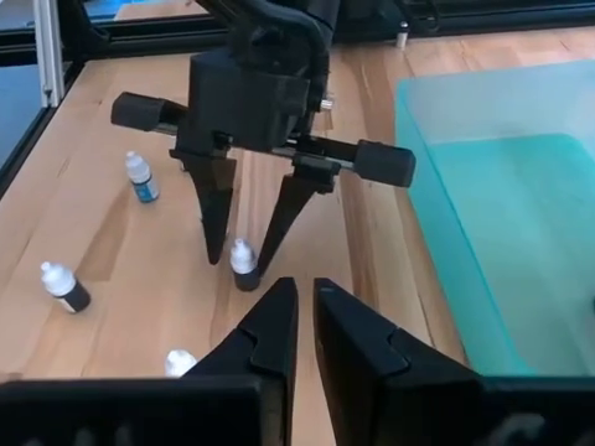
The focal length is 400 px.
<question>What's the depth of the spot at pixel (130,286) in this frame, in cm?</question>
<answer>29.1</answer>
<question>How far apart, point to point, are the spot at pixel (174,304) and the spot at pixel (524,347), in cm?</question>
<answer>23.1</answer>
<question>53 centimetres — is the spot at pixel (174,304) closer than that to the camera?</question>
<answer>yes</answer>
